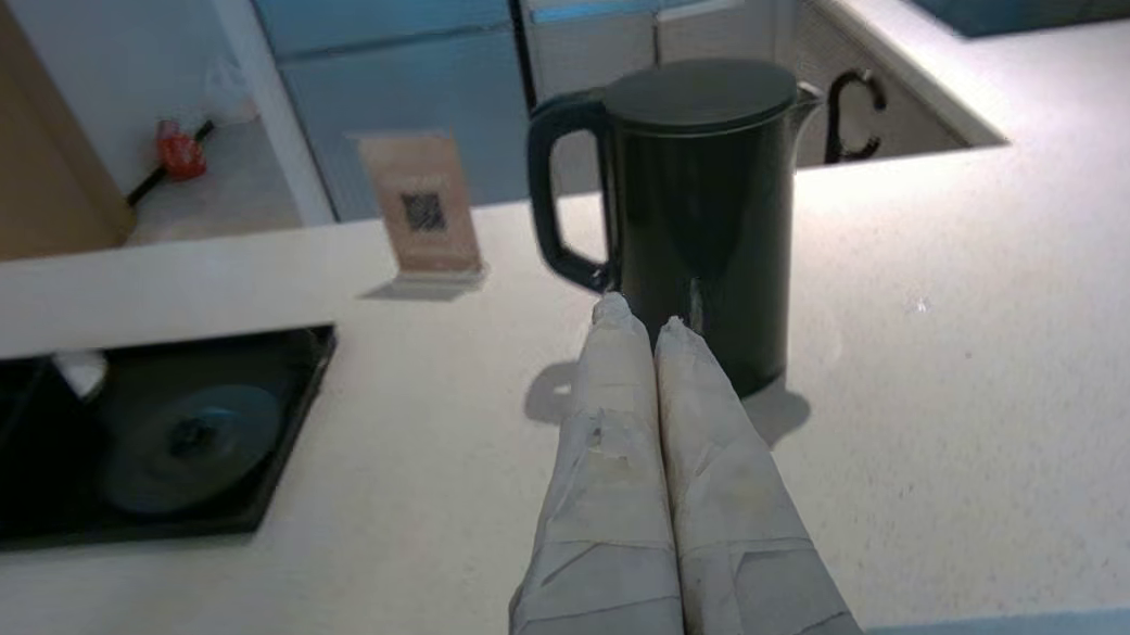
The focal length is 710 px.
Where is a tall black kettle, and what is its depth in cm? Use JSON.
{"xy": [702, 218], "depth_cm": 45.5}
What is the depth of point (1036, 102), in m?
0.896
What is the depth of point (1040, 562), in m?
0.418
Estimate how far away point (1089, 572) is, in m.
0.410
